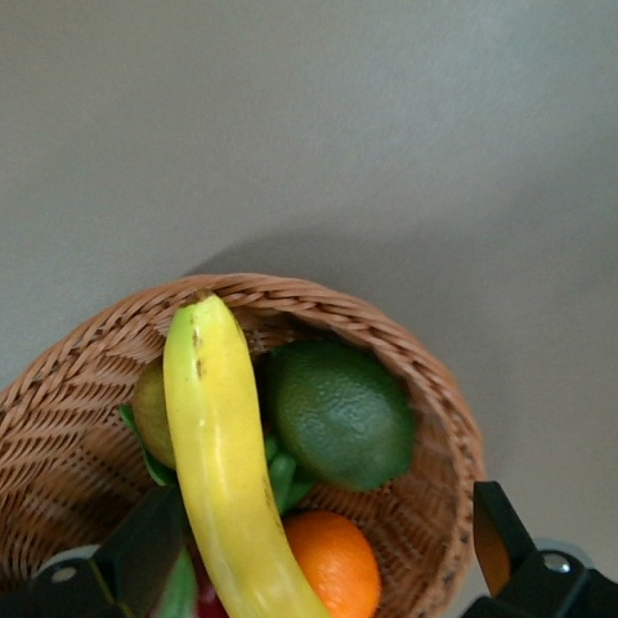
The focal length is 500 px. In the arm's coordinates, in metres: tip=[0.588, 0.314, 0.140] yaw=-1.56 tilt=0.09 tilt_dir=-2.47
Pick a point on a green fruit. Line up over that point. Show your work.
Green fruit: at (335, 404)
Spot straight below the gripper: (327, 414)
Error right in the image ≈ 0.004 m
Error up in the image ≈ 0.003 m
Image right, in the arm's axes = (cos(yaw), sin(yaw)) = (cos(-1.56), sin(-1.56)) = (0.011, -1.000)
Image up, in the arm's axes = (-sin(yaw), cos(yaw)) = (1.000, 0.011)
Move = error right × image right + error up × image up = 0.004 × (0.011, -1.000) + 0.003 × (1.000, 0.011) = (0.003, -0.004) m
Goal = tip + move = (0.588, 0.314) + (0.003, -0.004) = (0.591, 0.310) m
Distance to move = √(0.003² + (-0.004)²) = 0.005 m
Already lined up (within 0.02 m)? 0.005 < 0.02, so yes
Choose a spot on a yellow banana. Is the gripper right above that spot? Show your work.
Yellow banana: at (258, 578)
Spot straight below the gripper: (327, 414)
Error right in the image ≈ -0.031 m
Error up in the image ≈ -0.062 m
Image right, in the arm's axes = (cos(yaw), sin(yaw)) = (cos(-1.56), sin(-1.56)) = (0.011, -1.000)
Image up, in the arm's axes = (-sin(yaw), cos(yaw)) = (1.000, 0.011)
Move = error right × image right + error up × image up = -0.031 × (0.011, -1.000) + (-0.062) × (1.000, 0.011) = (-0.062, 0.030) m
Goal = tip + move = (0.588, 0.314) + (-0.062, 0.030) = (0.526, 0.344) m
Distance to move = √((-0.062)² + 0.030²) = 0.069 m
Lined up (within 0.02 m)? 0.069 ≥ 0.02, so no
